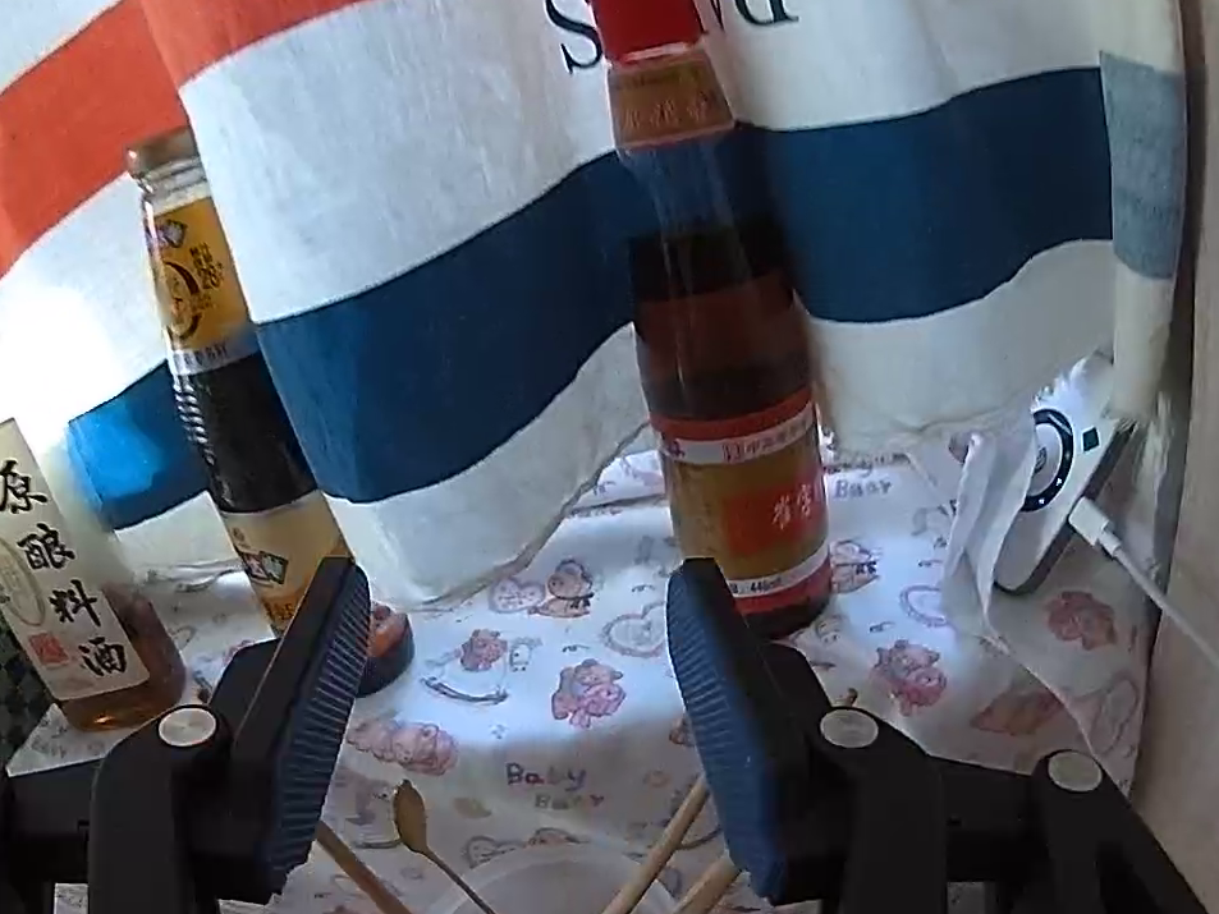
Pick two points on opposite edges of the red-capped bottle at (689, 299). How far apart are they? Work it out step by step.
Actual size ≈ 5.8 cm
Opposite edges: (632, 308), (793, 285)
Size in the image = sqrt((793 - 632)^2 + (308 - 285)^2) = 163 px
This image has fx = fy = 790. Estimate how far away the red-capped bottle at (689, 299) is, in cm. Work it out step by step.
Depth = focal length * actual size / size in the image = 790 * 5.8 / 163 = 28.1 cm
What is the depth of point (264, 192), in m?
0.213
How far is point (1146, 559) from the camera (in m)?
0.231
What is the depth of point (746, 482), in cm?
27.1
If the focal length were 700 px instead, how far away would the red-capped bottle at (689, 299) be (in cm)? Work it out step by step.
Depth = focal length * actual size / size in the image = 700 * 5.8 / 163 = 24.9 cm
